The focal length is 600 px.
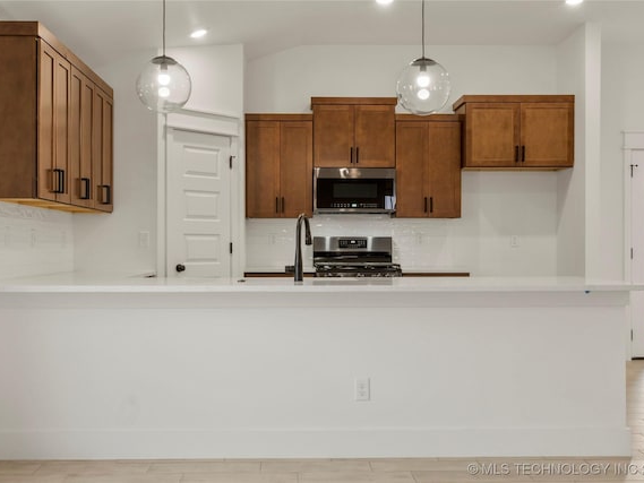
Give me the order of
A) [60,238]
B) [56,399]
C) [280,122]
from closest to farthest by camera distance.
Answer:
[56,399], [60,238], [280,122]

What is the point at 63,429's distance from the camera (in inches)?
119

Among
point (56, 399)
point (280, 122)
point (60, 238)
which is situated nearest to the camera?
point (56, 399)

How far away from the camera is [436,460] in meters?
3.04

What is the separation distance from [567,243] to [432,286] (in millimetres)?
3040

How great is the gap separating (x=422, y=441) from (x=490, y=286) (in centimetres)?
87

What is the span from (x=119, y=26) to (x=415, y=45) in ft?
9.12

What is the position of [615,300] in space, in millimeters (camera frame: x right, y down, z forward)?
(1515, 304, 3124)

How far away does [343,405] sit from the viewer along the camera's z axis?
3.09 meters

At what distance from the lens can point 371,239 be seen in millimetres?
5708

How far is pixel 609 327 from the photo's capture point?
312cm

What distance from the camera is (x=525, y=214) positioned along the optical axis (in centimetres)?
574

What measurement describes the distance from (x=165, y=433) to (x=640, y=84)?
5253mm

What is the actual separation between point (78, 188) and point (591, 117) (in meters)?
4.11

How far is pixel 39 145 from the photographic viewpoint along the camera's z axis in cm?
322

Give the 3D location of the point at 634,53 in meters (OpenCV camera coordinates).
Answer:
(2.95, -1.77, 5.71)

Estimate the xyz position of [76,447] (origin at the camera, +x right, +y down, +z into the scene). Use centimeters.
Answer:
(-125, 104, 302)

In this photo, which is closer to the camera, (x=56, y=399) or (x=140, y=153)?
(x=56, y=399)

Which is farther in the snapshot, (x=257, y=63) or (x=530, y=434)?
(x=257, y=63)

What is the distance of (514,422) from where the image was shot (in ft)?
10.2

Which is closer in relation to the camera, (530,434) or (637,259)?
(530,434)

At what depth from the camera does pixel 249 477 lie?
2.82m

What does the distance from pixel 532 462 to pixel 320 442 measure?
107 centimetres
